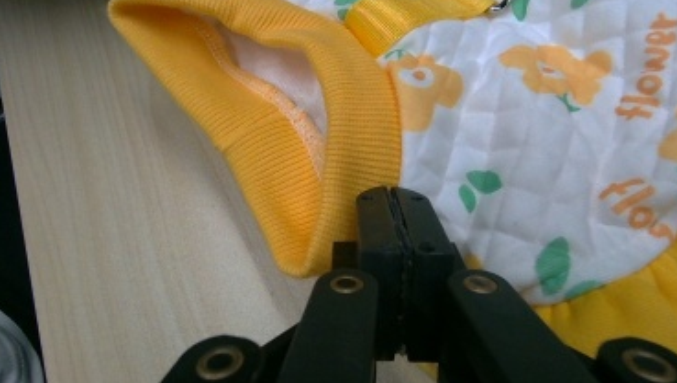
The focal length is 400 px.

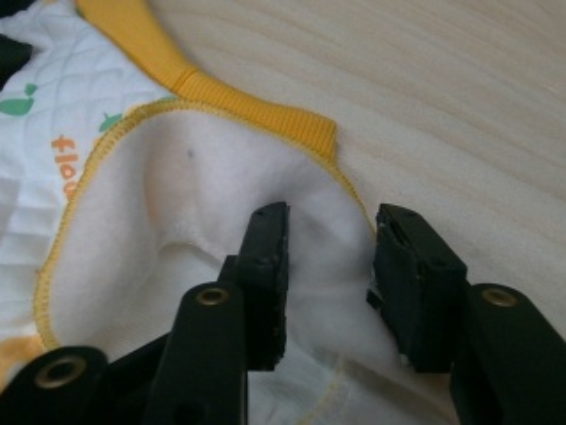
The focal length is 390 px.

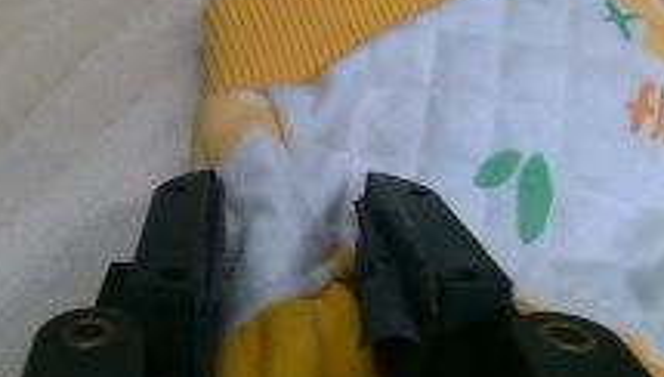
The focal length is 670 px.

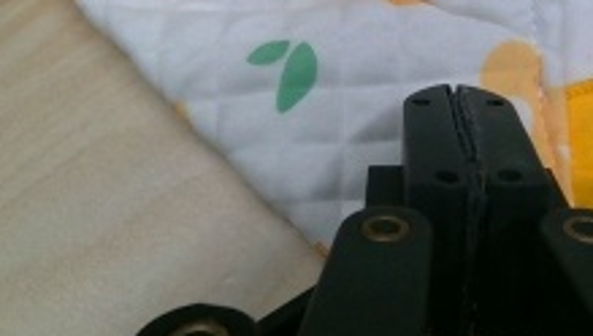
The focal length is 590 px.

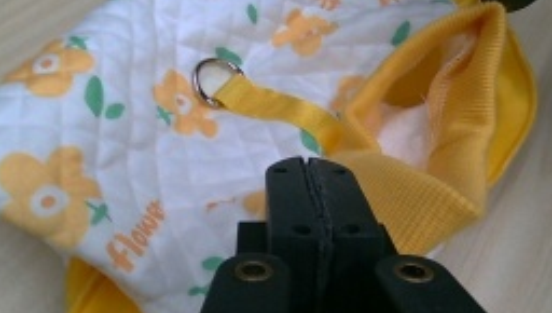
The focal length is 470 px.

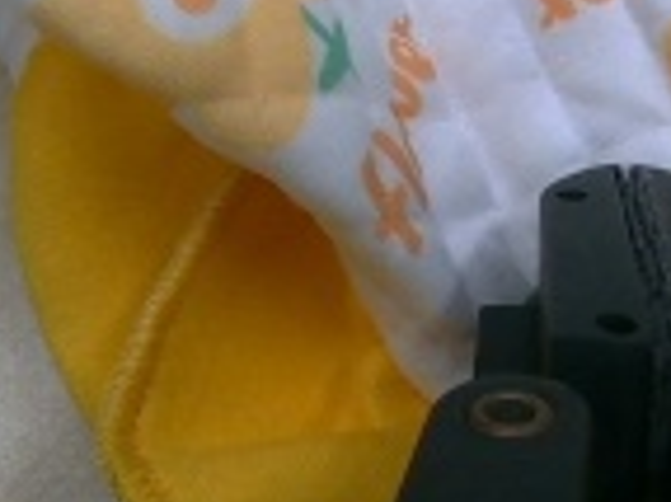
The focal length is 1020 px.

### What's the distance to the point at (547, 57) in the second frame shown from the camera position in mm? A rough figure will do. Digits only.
124

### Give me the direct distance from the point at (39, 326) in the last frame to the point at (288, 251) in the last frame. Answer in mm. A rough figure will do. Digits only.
33

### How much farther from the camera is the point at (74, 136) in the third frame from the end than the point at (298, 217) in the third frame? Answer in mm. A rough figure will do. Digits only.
39

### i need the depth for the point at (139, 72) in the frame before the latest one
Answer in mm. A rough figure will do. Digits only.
165

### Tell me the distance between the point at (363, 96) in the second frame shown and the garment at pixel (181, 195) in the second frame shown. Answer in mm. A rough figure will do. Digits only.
71

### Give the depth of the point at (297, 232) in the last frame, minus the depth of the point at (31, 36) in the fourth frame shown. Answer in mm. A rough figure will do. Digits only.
-35

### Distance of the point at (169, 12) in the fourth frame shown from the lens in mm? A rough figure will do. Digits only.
110

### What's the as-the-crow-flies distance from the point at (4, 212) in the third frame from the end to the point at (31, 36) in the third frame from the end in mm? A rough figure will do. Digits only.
38

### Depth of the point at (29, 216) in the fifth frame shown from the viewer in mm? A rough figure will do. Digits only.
126

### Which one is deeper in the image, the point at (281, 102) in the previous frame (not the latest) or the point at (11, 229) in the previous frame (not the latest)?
point at (281, 102) in the previous frame (not the latest)

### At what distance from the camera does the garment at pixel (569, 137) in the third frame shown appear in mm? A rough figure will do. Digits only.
98

